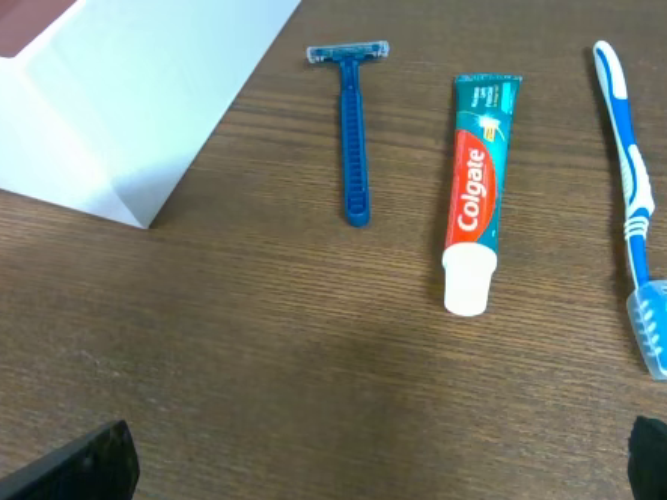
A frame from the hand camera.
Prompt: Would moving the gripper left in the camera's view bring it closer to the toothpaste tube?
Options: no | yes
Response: no

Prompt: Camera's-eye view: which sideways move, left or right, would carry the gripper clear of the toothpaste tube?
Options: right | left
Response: left

